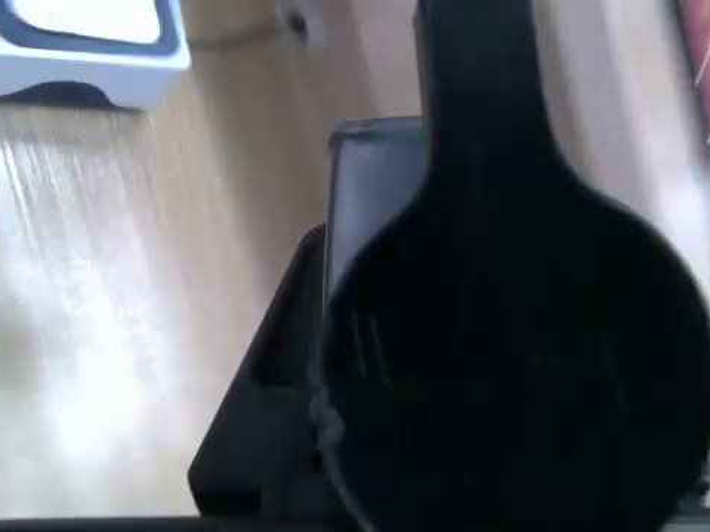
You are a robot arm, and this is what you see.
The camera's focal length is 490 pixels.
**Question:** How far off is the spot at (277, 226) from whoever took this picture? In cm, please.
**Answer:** 41.6 cm.

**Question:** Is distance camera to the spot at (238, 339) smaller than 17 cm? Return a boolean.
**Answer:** False

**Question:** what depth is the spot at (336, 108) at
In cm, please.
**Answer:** 48.4 cm.

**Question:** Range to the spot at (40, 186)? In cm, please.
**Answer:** 28.6 cm.

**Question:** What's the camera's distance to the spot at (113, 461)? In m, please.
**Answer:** 0.293 m.

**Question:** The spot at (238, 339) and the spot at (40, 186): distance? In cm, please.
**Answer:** 16.4 cm.

